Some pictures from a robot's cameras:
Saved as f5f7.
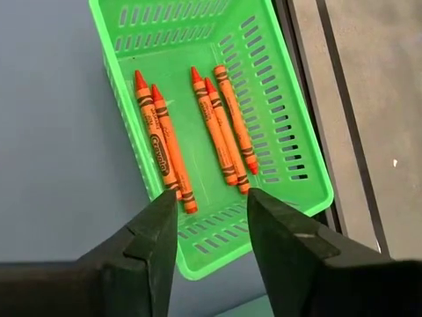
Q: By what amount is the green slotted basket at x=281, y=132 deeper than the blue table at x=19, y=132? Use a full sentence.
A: Subtracting the depth of the blue table at x=19, y=132 from that of the green slotted basket at x=281, y=132 gives 4.4 cm.
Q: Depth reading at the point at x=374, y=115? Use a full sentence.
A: The distance between the camera and the point at x=374, y=115 comes out to 161.7 cm.
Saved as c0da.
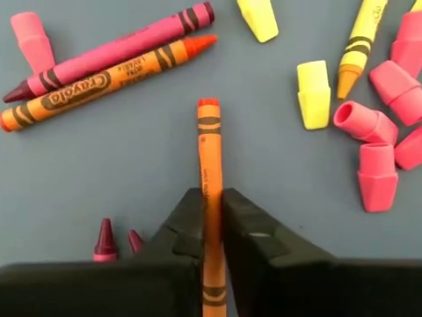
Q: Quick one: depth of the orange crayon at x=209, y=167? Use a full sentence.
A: The camera is separated from the orange crayon at x=209, y=167 by 10.1 cm.
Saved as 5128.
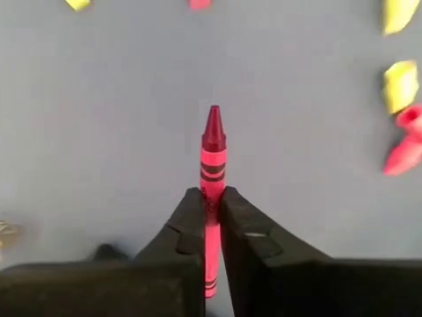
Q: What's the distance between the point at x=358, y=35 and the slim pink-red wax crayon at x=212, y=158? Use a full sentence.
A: The 3D distance between the point at x=358, y=35 and the slim pink-red wax crayon at x=212, y=158 comes to 9.8 cm.
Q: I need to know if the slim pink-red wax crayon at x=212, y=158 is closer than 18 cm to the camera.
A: yes
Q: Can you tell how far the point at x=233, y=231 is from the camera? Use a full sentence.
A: In this image, the depth of the point at x=233, y=231 is roughly 8.0 cm.
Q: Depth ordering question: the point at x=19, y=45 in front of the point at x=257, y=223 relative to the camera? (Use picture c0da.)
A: no
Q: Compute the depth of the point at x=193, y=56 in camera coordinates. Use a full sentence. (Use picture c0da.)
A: The camera depth at the point at x=193, y=56 is 10.9 cm.
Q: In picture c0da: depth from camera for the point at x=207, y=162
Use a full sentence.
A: The distance from the camera to the point at x=207, y=162 is 10.1 cm.
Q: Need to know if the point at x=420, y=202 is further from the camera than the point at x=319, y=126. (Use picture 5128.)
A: yes
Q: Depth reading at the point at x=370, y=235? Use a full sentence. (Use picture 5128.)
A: The depth of the point at x=370, y=235 is 18.6 cm.
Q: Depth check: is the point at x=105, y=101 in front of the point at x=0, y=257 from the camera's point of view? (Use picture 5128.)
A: yes
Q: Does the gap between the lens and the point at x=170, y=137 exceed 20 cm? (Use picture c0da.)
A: no
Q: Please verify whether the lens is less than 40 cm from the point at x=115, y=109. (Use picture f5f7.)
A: yes
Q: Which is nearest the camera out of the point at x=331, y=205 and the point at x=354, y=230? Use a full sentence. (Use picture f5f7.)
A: Between the point at x=331, y=205 and the point at x=354, y=230, the one that comes first in depth is the point at x=331, y=205.
